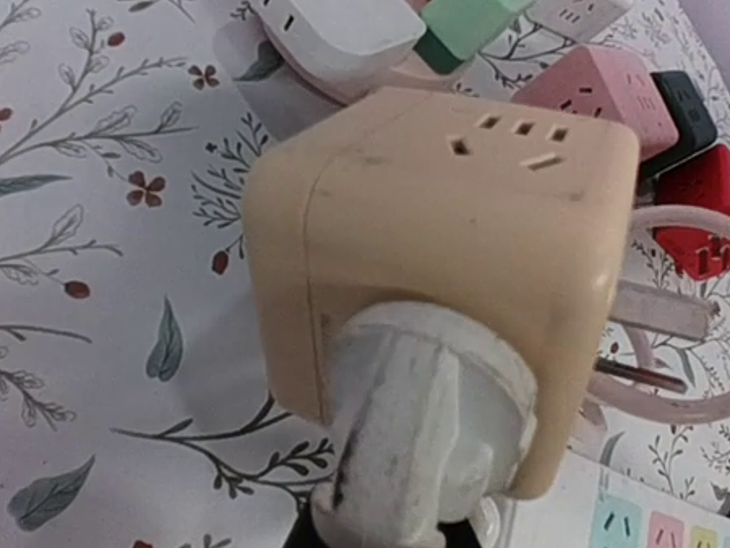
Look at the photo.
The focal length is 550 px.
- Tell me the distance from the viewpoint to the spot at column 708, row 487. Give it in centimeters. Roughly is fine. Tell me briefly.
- Approximately 29 cm.
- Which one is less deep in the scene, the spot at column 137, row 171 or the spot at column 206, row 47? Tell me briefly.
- the spot at column 137, row 171
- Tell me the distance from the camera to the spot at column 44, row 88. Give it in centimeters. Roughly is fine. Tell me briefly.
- 17 cm.
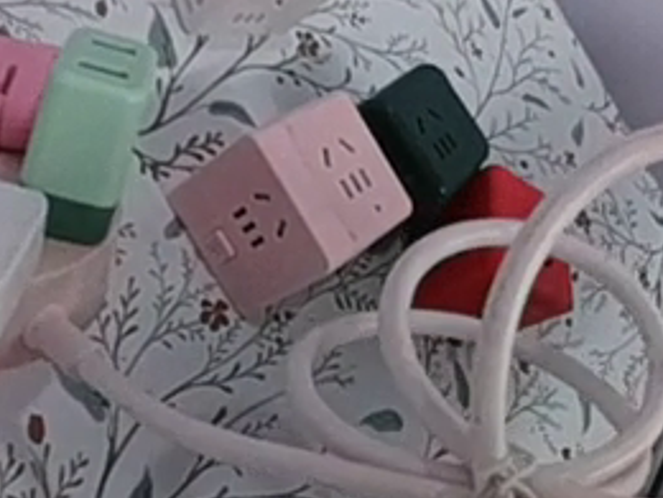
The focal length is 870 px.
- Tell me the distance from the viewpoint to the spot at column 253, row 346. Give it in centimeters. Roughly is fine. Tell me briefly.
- Approximately 35 cm.
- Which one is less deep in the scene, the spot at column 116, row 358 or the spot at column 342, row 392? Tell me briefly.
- the spot at column 116, row 358
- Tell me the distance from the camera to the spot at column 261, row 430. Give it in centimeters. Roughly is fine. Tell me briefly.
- 34 cm.
